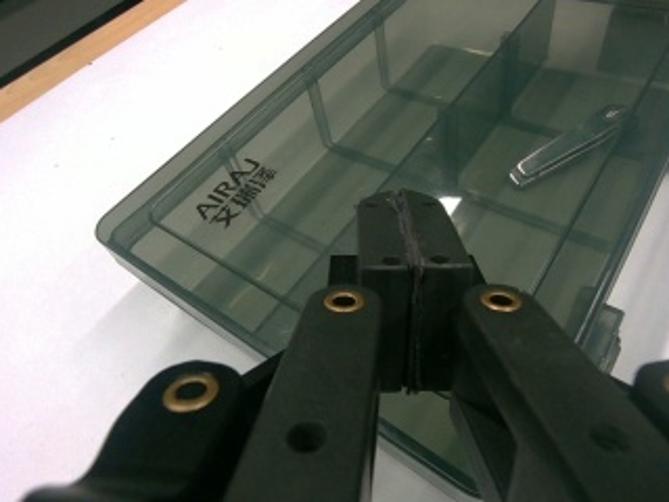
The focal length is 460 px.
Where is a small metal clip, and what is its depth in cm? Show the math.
Location: (565, 147)
Edge pixels: (510, 180), (629, 110)
Apparent size = √((629 - 510)² + (180 - 110)²) = 138 px
True size ≈ 5.9 cm
Depth = focal length × true size / apparent size = 460 × 5.9 / 138 = 19.7 cm
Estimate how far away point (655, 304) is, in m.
0.143
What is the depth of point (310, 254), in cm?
17.6
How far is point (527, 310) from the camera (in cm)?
7.6
